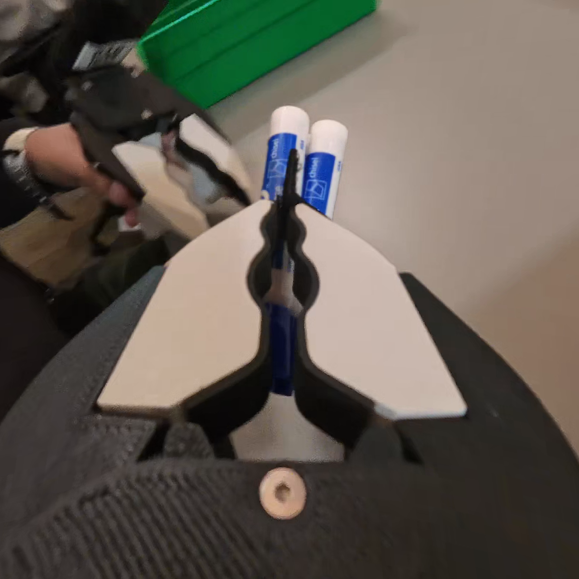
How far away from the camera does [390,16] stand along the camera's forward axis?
40.5 cm

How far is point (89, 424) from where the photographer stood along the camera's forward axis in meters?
0.07

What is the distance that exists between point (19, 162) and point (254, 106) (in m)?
0.23

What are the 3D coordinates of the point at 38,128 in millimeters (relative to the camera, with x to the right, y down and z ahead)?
(-214, -138, 304)

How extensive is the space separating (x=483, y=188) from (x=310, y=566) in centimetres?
28.0

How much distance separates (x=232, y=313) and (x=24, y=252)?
6.106 ft

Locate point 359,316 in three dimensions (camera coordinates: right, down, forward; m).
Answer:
(0.015, 0.005, 0.086)

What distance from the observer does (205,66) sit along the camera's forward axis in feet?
1.26

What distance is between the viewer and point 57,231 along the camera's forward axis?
1.59m

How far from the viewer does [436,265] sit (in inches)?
10.07

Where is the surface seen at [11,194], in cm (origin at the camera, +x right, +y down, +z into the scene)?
(-25.4, -8.8, 33.6)

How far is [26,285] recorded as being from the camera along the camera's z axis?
353 mm

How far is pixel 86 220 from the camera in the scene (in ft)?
5.16

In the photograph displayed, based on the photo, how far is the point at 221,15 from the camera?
34.8 cm

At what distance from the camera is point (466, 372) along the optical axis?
75 millimetres
